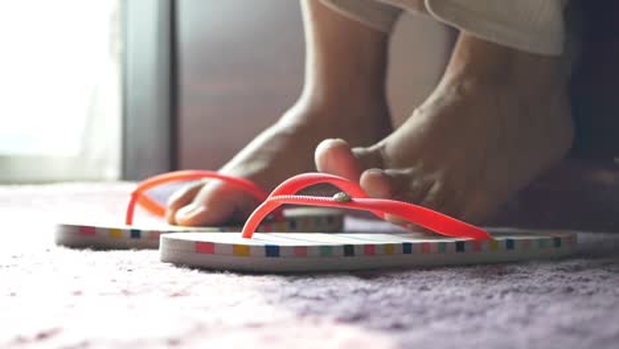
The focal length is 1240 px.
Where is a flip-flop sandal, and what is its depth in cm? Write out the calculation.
Position in the image: (359, 245)
Edges: (160, 245), (573, 237)
Span in the image = √((573 - 160)² + (245 - 237)²) = 413 px
Actual span ≈ 24.8 cm
Distance = focal length × actual span / span in the image = 1240 × 24.8 / 413 = 74.5 cm
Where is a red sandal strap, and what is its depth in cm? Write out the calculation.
Position in the image: (359, 205)
Edges: (271, 194), (491, 237)
Span in the image = √((491 - 271)² + (237 - 194)²) = 224 px
Actual span ≈ 13.7 cm
Distance = focal length × actual span / span in the image = 1240 × 13.7 / 224 = 75.8 cm
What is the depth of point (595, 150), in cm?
98.7
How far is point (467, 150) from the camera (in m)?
0.84
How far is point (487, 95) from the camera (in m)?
0.86
